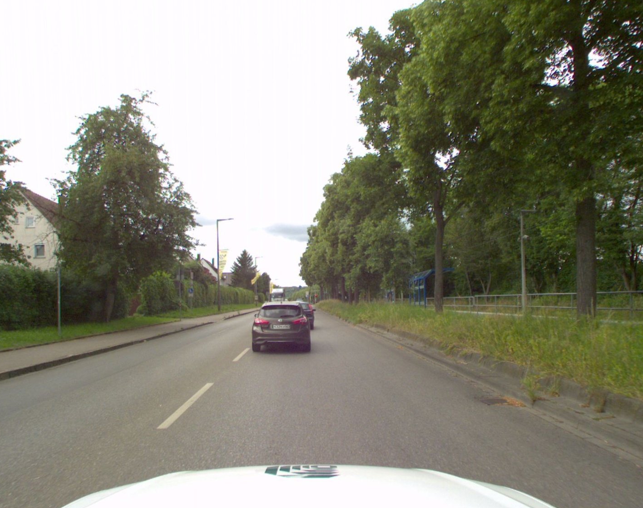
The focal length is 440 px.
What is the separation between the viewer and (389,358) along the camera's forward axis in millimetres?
11502

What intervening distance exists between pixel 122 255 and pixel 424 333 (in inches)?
845

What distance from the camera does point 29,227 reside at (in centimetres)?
4042

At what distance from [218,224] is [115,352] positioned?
3906 centimetres

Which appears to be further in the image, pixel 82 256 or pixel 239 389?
pixel 82 256

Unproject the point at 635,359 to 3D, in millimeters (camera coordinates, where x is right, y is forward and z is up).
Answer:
(3883, 5610, -1312)

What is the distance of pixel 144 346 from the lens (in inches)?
622

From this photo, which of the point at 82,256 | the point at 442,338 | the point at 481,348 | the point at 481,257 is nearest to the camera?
the point at 481,348

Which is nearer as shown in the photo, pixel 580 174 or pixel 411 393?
pixel 411 393

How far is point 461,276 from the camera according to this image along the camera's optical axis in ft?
188

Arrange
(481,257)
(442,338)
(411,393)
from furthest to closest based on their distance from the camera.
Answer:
(481,257), (442,338), (411,393)

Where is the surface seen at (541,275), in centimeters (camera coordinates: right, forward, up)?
(1809, 3761, -191)

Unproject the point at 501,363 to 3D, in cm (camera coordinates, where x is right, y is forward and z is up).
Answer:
(338, 840, -208)

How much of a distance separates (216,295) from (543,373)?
183 ft

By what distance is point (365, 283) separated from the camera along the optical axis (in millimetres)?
33384

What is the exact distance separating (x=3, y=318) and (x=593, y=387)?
21.0 m

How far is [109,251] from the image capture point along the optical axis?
22888 mm

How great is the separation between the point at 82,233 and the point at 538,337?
943 inches

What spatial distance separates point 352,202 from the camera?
17.4 metres

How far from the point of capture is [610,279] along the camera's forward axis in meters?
30.0

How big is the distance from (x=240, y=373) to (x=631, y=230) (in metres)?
28.3

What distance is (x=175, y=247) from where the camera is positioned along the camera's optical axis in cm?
2780

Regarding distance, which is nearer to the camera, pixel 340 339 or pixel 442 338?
pixel 442 338
